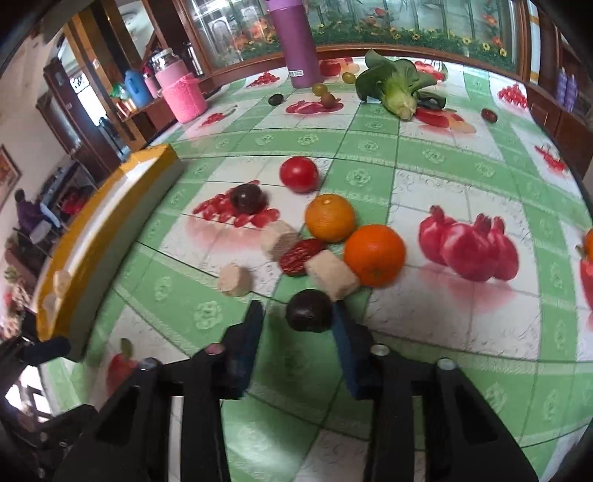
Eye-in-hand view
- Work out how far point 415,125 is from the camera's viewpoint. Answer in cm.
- Maybe 21.5 centimeters.
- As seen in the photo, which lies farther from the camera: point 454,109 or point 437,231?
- Point 454,109 is farther.
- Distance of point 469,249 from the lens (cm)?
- 12.3 centimeters, roughly.
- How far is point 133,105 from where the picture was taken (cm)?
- I'd say 124.1 centimeters.
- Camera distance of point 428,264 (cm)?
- The camera is 12.7 centimeters from point 428,264.
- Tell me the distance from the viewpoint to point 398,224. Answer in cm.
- It's 14.9 centimeters away.
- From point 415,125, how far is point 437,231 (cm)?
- They're about 16.1 centimeters apart.
